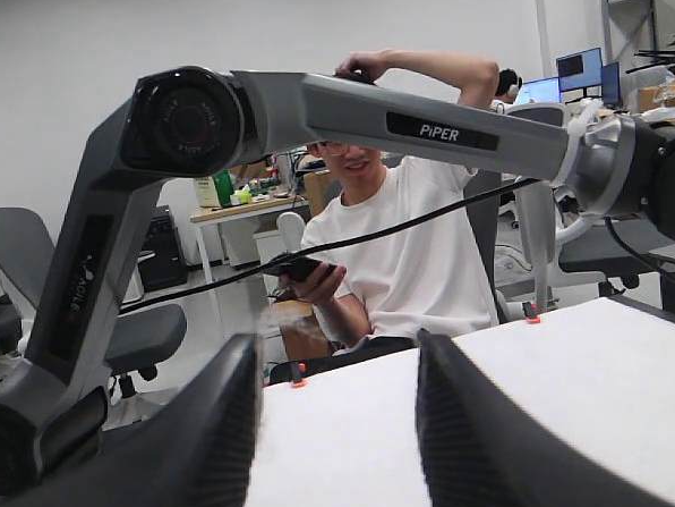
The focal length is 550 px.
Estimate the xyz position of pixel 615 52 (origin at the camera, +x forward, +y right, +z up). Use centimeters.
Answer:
(461.1, 235.7, 170.1)

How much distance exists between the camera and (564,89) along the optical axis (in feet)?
14.997

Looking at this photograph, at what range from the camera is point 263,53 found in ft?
12.851

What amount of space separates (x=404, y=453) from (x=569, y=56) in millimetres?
4727

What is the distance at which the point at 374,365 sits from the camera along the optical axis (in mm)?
710

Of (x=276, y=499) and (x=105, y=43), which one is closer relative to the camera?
(x=276, y=499)

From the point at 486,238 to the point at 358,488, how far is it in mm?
791

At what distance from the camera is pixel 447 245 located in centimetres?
107.8

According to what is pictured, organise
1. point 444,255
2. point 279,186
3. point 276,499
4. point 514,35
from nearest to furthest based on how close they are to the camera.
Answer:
1. point 276,499
2. point 444,255
3. point 279,186
4. point 514,35

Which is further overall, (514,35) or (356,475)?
(514,35)

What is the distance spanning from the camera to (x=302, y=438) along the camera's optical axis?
22.71 inches

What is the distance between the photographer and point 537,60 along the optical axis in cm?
439.6

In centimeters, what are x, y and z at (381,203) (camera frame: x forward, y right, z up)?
(108.3, 8.6, 9.9)

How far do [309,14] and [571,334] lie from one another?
373.8 cm

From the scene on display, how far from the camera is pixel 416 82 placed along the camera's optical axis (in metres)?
3.859

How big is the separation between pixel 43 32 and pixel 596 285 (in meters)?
3.667

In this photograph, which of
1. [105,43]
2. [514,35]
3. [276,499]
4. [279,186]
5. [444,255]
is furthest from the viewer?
[514,35]

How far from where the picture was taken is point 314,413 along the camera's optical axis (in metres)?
0.621

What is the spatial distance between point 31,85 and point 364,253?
11.447 feet

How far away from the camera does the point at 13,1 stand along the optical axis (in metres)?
3.558

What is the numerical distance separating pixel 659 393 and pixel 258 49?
12.547ft

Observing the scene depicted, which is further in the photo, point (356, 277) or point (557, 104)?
point (557, 104)

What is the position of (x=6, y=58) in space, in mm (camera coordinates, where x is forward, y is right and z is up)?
(3613, -2188, 1288)
